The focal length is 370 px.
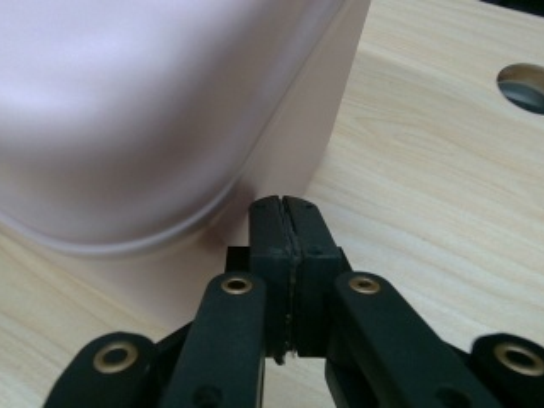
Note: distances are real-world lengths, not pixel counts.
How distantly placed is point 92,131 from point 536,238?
22.8 cm

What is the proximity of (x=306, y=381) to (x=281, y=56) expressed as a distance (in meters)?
0.141

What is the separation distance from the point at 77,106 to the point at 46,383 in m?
0.151

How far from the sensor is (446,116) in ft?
0.821

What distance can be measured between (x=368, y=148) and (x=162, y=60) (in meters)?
0.182

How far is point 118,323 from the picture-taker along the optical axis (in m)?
0.175

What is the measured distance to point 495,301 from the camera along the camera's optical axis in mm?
190

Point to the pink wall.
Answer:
[296,145]

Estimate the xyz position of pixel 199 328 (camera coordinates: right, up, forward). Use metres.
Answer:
(-0.012, -0.021, 0.061)

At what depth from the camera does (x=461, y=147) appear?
238 millimetres

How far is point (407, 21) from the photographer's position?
0.981 feet

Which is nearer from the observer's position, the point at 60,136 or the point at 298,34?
the point at 60,136

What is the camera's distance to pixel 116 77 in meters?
0.070

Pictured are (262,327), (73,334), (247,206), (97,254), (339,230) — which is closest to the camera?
(262,327)

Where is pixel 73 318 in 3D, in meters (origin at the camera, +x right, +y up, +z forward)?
(-0.098, -0.057, 0.175)

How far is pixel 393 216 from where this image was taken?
8.31 inches

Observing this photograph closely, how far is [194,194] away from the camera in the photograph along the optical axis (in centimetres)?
8.3

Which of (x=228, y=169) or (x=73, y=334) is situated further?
(x=73, y=334)
